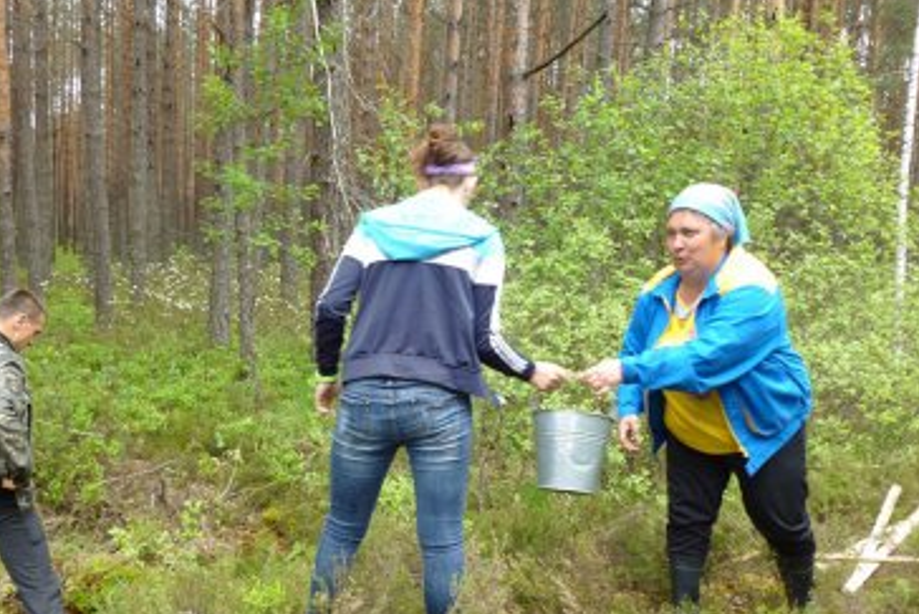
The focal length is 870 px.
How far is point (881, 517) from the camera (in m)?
4.89
